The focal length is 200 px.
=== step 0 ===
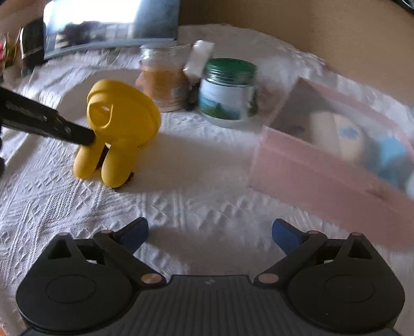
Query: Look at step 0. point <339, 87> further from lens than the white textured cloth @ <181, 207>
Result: Yes
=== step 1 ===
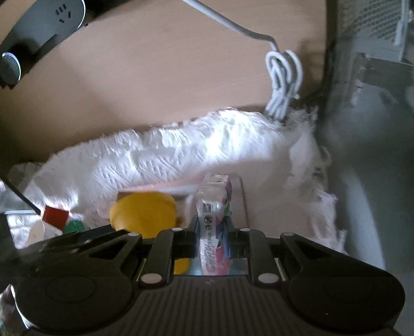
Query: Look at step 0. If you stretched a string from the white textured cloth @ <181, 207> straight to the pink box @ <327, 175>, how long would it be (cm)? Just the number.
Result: 12.4
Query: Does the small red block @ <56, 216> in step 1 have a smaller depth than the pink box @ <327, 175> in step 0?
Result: No
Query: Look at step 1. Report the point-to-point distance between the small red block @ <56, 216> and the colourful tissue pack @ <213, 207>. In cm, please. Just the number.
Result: 36.9
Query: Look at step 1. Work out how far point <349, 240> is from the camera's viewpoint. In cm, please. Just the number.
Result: 14.8
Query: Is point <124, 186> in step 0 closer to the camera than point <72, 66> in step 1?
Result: Yes
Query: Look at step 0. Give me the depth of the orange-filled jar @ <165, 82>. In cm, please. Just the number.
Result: 25.8
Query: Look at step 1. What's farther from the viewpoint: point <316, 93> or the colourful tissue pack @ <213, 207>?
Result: point <316, 93>
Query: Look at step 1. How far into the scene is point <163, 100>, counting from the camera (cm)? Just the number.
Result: 29.5
